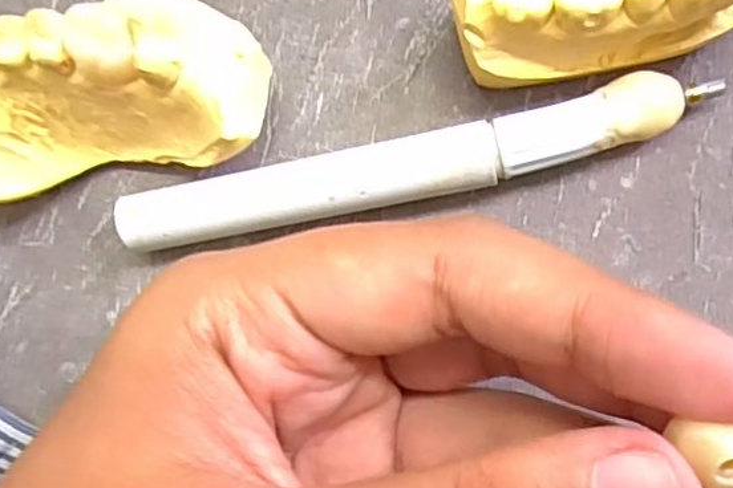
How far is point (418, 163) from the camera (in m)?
0.138
